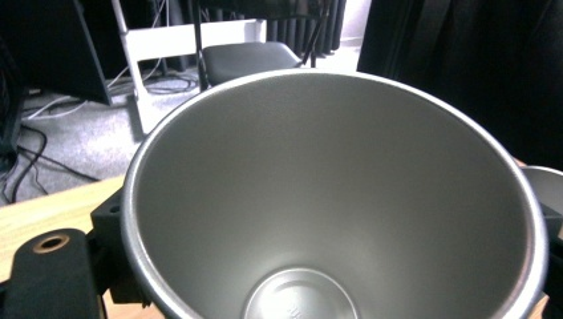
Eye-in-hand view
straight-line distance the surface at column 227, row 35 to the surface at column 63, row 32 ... 0.77 m
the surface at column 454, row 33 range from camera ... 1.24 m
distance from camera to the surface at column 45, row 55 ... 1.35 m
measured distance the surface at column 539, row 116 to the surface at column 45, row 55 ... 2.09 m
